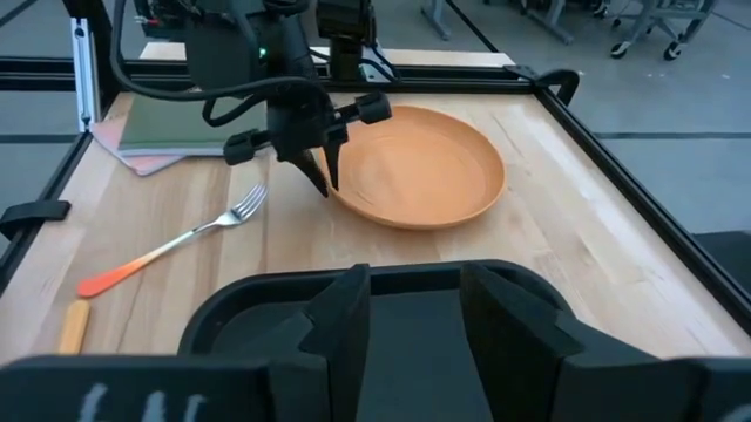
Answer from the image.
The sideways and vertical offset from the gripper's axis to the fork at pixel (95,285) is 27.3 cm left and 13.1 cm down.
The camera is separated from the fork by 34.8 cm.
